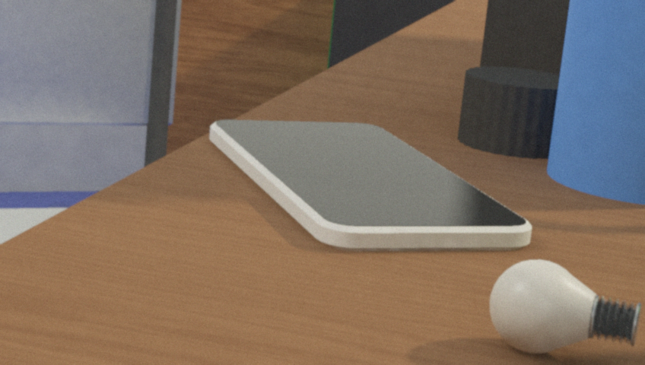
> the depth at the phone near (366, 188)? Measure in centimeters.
52.0
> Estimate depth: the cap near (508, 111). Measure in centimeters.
62.7
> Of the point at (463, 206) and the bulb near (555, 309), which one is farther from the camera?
point at (463, 206)
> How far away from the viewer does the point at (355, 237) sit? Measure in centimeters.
47.0
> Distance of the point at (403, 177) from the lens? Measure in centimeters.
54.0
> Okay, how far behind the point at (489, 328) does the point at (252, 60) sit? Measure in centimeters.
265.0
